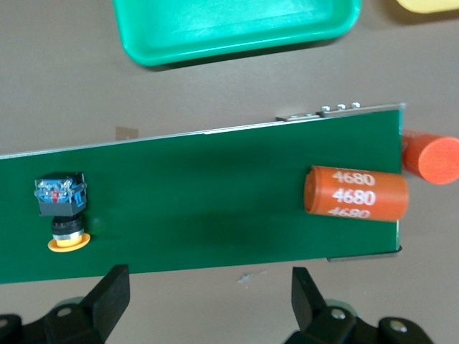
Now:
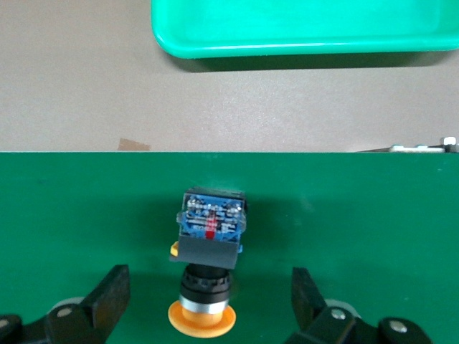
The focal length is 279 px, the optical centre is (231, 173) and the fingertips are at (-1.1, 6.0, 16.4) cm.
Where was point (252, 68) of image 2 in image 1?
[202, 62]
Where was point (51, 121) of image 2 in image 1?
[63, 120]
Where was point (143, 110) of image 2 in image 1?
[128, 104]
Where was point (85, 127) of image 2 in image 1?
[88, 122]
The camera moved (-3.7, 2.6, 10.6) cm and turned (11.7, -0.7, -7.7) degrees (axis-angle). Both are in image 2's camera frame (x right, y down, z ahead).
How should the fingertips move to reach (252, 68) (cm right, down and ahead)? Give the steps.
In image 1: (202, 62)
Lens distortion: small
Without the rotation = (202, 62) rotated by (-11.7, 0.7, 7.7) degrees = (218, 121)
Disparity in y = 121 − 68 = 53 px
Pixels from centre = 121 − 173 = -52 px
Depth = (focal length × move down − pixels from centre × move ahead) / disparity = (279 × 2.6 − (-52) × 10.6) / 53 = (725.4 − (-551.2)) / 53 = 1276.6 / 53 = 24.1 cm
Right of the camera = (x − centre x) × depth / focal length = (252 − 231) × 24.1 / 279 = 1.8 cm
Down from the camera = (y − centre y) × depth / focal length = (68 − 173) × 24.1 / 279 = -9.1 cm
From the fingertips = (right, down, depth) − fingertips = (1.8, -9.1, 24.1) − (-1.1, 6.0, 16.4) = (2.9, -15.1, 7.7) cm
Would closing now pinch that exact spot? no
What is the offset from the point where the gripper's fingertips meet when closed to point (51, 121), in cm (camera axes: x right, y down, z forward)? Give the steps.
In image 1: (63, 120)
Lens distortion: small
Without the rotation = (63, 120) rotated by (-11.7, 0.7, 7.7) degrees = (76, 157)
Disparity in y = 157 − 121 = 36 px
Pixels from centre = 157 − 173 = -16 px
Depth = (focal length × move down − pixels from centre × move ahead) / disparity = (279 × 2.6 − (-16) × 10.6) / 36 = (725.4 − (-169.6)) / 36 = 895 / 36 = 24.9 cm
Right of the camera = (x − centre x) × depth / focal length = (51 − 231) × 24.9 / 279 = -16.1 cm
Down from the camera = (y − centre y) × depth / focal length = (121 − 173) × 24.9 / 279 = -4.6 cm
From the fingertips = (right, down, depth) − fingertips = (-16.1, -4.6, 24.9) − (-1.1, 6.0, 16.4) = (-15.0, -10.6, 8.5) cm
Would closing now pinch that exact spot? no
